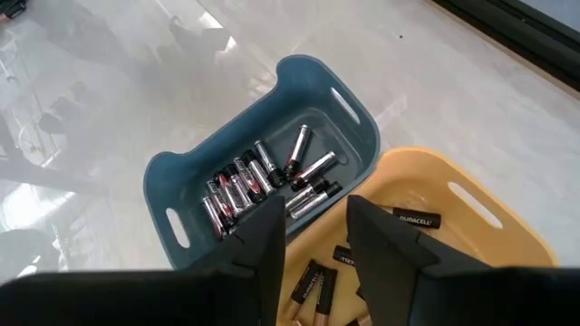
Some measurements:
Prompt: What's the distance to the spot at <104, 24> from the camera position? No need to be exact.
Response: ~39 cm

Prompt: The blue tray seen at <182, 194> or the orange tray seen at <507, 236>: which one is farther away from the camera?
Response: The blue tray

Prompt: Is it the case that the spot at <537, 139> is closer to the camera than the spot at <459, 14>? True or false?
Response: True

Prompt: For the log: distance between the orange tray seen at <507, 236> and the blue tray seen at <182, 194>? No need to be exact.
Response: ~22 cm

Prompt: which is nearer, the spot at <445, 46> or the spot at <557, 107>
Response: The spot at <557, 107>

